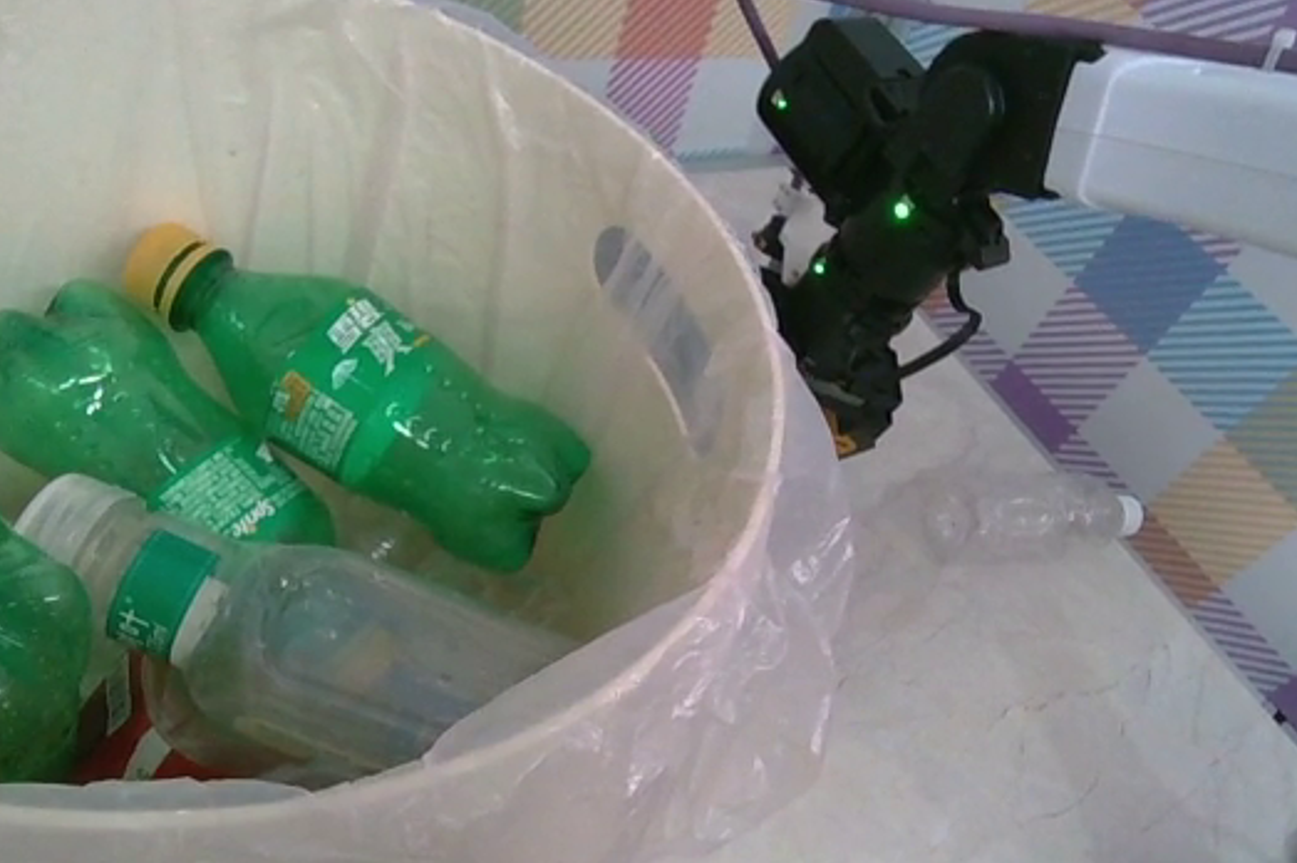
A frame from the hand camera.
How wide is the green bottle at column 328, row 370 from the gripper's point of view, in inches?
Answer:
About 2.3 inches
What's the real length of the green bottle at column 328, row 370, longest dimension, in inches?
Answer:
About 6.3 inches
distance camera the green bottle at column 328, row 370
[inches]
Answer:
About 12.1 inches
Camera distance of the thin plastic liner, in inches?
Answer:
About 12.4 inches
